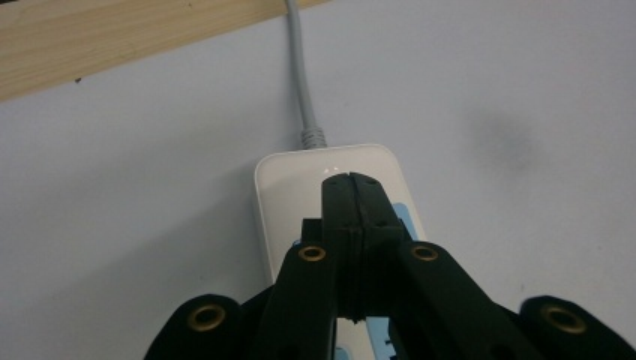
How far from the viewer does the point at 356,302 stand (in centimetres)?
8.0

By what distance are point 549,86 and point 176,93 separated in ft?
0.90

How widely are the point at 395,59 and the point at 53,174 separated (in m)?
0.21

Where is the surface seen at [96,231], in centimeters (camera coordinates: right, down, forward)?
(-9.9, 2.3, 14.5)

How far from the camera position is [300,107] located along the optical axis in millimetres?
192

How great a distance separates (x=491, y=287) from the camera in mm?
175

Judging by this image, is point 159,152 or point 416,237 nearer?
point 416,237

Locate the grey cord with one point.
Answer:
(303,90)

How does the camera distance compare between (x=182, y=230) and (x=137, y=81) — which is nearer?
(x=182, y=230)

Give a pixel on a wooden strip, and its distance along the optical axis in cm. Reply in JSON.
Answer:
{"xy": [113, 38], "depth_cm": 21.2}

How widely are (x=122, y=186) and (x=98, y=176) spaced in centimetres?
1.2

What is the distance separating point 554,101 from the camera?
25.0 centimetres

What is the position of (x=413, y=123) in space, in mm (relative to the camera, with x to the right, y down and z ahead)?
(61, -37, 210)

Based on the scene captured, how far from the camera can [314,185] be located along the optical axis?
14.3 cm

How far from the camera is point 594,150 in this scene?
0.24 metres

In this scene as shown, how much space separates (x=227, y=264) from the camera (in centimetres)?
15.0

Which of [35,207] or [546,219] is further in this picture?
[546,219]

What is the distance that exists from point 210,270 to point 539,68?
289mm

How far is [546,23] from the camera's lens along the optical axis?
29.3 centimetres
